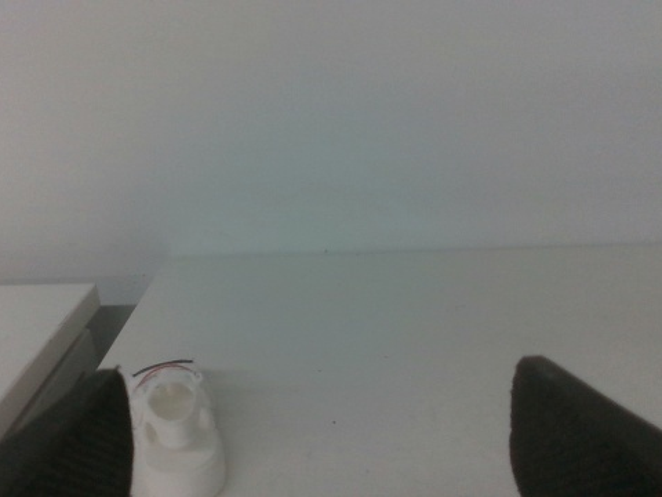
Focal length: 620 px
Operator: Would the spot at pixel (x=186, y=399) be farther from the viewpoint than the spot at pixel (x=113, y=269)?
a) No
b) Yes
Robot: a)
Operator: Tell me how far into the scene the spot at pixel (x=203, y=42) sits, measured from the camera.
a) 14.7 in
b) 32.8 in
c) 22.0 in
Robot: c)
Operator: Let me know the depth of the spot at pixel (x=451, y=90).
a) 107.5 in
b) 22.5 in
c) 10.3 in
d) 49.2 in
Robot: b)
